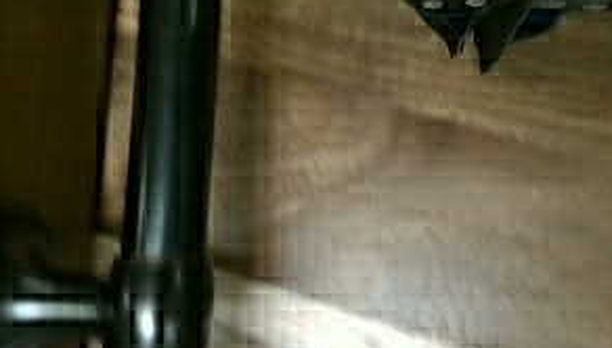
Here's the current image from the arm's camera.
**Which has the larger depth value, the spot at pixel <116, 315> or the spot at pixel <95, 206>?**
The spot at pixel <95, 206> is farther.

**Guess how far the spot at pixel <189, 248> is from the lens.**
Maybe 16.9 cm.

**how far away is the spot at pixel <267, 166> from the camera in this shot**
Depth: 23.6 cm.

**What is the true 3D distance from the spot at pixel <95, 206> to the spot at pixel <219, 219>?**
My estimate is 4.6 cm.

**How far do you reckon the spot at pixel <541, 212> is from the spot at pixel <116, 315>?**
Around 13.9 cm.

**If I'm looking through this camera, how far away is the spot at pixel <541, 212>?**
Close to 21.6 cm.

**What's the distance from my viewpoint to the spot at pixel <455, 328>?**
About 21.7 cm.

